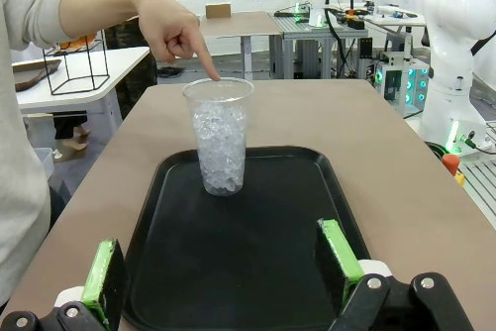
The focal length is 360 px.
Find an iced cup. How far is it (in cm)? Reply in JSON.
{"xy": [222, 136], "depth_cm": 44.5}
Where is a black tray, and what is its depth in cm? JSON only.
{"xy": [194, 275], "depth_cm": 36.5}
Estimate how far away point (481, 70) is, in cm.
315.1
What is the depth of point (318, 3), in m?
2.457
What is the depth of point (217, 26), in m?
2.680
